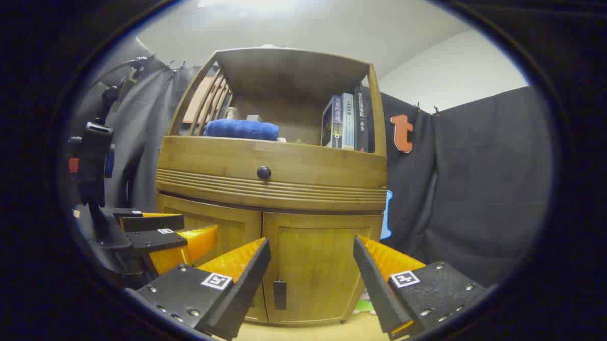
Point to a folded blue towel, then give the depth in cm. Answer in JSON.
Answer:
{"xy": [241, 128], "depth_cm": 33.4}

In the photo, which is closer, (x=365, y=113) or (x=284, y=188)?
(x=284, y=188)

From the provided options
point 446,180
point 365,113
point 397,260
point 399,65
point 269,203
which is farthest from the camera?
point 399,65

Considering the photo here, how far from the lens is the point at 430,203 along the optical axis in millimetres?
771

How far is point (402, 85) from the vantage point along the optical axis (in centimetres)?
152.0

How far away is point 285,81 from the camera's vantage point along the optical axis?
1.980 feet

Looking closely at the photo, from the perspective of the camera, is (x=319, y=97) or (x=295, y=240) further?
(x=319, y=97)

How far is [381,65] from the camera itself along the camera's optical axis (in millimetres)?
1709

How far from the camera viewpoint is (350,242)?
0.317m

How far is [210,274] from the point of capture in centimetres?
6.5

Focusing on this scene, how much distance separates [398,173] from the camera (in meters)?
0.944

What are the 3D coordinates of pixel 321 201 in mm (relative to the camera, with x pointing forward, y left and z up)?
(309, -35, -69)

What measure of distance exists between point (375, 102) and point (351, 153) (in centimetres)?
23.7

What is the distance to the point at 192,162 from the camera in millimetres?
286

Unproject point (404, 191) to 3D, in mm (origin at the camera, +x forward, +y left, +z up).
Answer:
(932, -682, -162)

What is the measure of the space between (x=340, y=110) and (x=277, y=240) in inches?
18.55

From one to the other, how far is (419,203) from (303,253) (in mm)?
951

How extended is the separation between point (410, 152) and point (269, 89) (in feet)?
3.296
